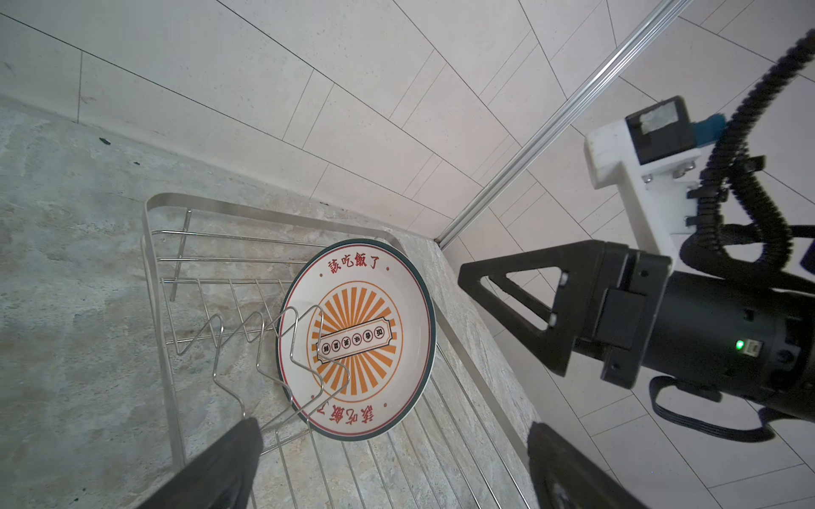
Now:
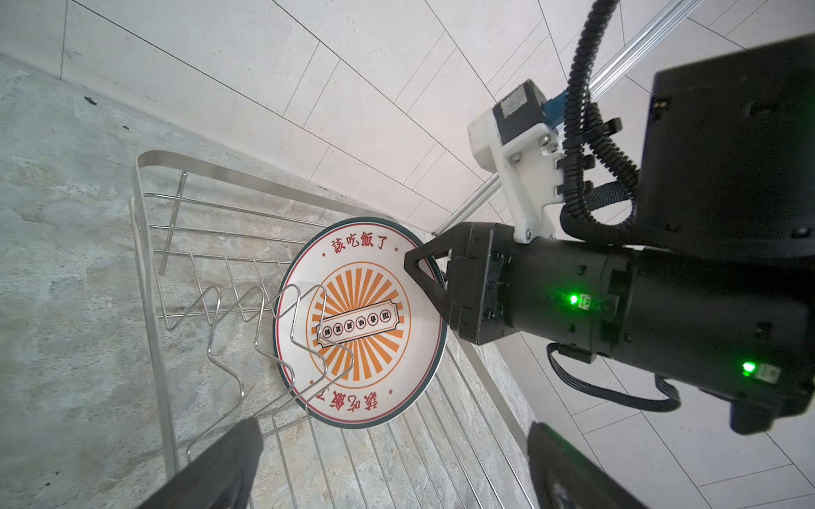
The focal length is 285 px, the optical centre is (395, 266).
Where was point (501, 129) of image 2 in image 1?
moved
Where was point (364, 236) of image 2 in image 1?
[358, 256]
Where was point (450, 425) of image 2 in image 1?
[451, 432]
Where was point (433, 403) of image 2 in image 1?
[434, 411]
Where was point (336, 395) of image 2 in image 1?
[335, 408]
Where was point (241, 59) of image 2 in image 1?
[241, 91]
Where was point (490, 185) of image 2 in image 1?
[490, 191]
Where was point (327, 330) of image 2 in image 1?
[326, 347]
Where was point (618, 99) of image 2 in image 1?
[614, 100]
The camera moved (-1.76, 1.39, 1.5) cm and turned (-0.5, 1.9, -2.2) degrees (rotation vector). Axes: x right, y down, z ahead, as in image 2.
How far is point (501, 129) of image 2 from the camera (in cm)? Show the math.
Match in image 1: it moved, so can't triangulate
Depth ≈ 19.1 cm
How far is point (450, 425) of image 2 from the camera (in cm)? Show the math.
Match in image 1: (451, 432)
Lens distortion: small, but non-square pixels can throw off triangulation
Depth ≈ 39.5 cm
